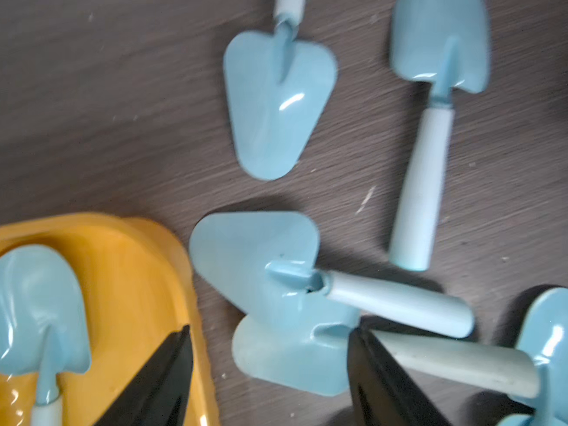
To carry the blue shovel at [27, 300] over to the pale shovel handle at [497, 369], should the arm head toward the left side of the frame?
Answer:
no
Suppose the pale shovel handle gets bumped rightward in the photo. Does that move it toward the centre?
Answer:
no
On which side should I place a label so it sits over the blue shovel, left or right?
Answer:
left
